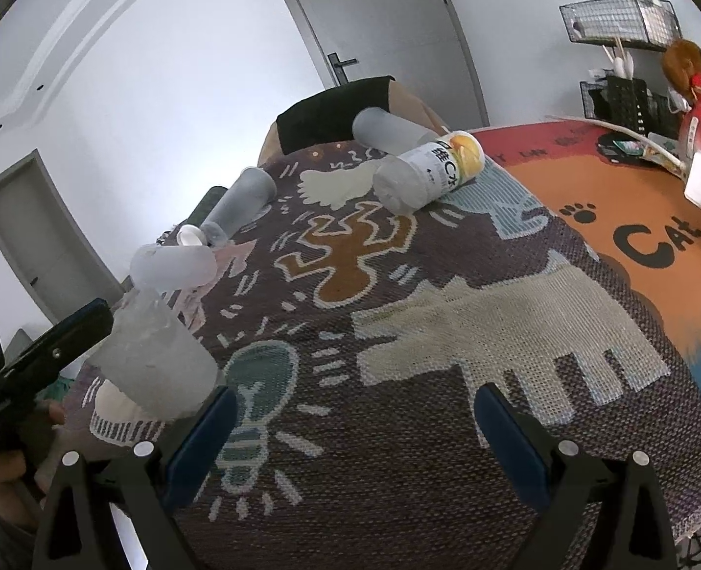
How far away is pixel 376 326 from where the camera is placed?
0.697 feet

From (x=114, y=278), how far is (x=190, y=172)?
4.631 feet

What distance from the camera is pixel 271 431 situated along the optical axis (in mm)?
176

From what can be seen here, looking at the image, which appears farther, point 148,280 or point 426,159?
point 148,280

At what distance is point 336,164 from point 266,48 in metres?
1.457

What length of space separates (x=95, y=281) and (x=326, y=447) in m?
3.015

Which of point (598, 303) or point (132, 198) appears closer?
point (598, 303)

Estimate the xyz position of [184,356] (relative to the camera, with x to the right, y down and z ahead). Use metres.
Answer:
(-0.112, 0.047, 0.177)

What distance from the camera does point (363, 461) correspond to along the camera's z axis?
0.141 meters

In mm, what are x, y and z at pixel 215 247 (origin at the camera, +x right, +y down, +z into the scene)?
(-241, -69, 495)

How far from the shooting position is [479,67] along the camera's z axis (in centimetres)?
128.3

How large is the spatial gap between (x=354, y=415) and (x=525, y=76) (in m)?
1.385

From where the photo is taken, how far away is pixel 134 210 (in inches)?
78.62

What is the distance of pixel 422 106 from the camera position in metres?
0.596

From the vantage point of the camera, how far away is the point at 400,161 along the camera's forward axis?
29.5 centimetres

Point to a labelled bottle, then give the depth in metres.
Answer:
(432, 170), 0.290 metres

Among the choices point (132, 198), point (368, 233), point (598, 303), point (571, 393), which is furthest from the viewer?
point (132, 198)

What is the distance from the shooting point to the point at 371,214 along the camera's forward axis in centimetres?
35.6
